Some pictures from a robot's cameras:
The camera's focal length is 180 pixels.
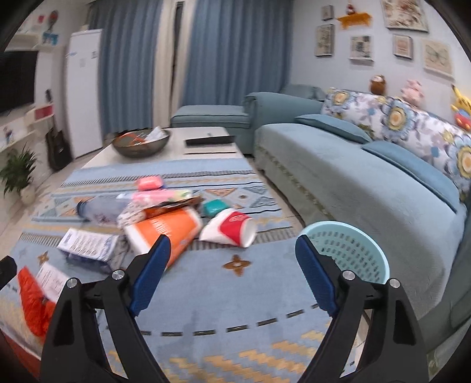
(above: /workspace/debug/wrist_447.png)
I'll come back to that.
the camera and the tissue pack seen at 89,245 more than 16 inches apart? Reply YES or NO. NO.
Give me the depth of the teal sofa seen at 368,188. 20.0 inches.
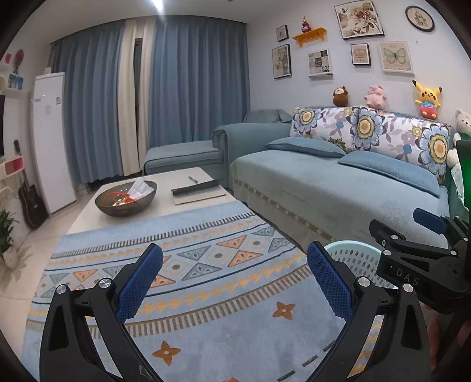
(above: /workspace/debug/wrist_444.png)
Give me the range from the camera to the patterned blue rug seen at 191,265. 14.6 inches.
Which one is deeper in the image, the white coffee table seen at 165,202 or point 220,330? The white coffee table seen at 165,202.
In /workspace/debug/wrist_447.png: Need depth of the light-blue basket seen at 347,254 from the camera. 17.9 inches.
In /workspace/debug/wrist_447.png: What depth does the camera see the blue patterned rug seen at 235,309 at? 8.0 inches.
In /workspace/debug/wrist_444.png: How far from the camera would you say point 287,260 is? 14.6 inches.
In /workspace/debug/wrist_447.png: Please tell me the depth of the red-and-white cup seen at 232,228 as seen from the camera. 11.5 inches.
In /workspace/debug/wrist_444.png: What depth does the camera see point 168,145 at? 88.9 inches.
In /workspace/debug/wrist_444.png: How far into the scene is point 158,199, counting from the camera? 28.7 inches.
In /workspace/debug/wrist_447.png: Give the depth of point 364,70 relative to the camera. 42.1 inches.
